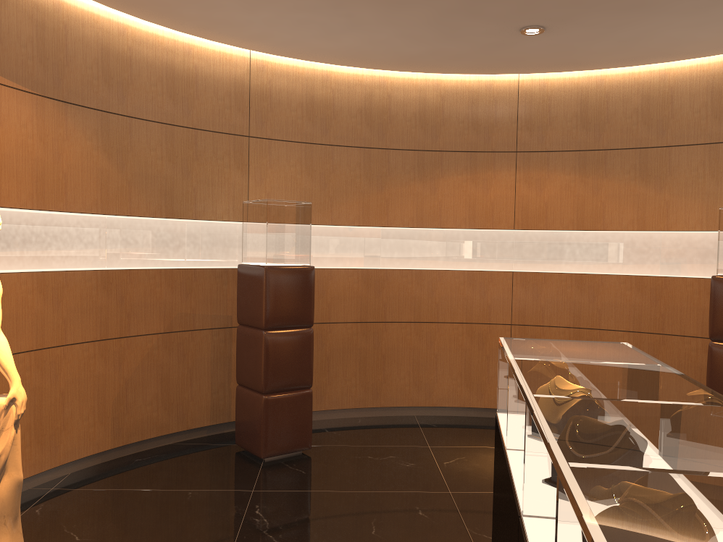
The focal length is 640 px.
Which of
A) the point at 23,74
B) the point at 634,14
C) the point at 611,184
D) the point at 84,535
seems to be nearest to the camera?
the point at 84,535

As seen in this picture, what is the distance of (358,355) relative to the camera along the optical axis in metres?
6.16

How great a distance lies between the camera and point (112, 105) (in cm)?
469

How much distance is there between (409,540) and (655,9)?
12.5 feet

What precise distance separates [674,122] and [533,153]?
1222 millimetres

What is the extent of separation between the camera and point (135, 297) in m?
4.92

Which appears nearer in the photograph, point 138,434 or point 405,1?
point 405,1

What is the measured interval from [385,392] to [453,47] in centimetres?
321

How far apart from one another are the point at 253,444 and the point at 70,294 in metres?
1.73

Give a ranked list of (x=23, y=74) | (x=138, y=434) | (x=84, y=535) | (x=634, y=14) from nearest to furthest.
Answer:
1. (x=84, y=535)
2. (x=23, y=74)
3. (x=634, y=14)
4. (x=138, y=434)

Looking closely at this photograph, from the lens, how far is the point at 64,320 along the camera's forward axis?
4409 millimetres

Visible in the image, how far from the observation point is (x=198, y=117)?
5.28 meters

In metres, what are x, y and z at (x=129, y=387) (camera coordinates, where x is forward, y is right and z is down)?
(4.91, -1.78, 0.89)

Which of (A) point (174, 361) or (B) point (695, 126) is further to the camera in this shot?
(B) point (695, 126)

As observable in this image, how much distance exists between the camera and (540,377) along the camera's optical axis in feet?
7.16

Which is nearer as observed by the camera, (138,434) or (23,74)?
(23,74)

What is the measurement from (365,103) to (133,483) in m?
3.83

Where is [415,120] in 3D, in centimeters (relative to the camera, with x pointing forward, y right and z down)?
(618, 52, -145)

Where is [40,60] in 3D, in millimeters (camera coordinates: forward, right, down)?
(4164, -2087, -1369)

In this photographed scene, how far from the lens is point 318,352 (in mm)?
6020

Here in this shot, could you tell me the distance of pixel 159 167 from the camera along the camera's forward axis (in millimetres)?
5046

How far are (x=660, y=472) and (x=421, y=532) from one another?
2.74 m

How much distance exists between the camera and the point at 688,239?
5610 mm
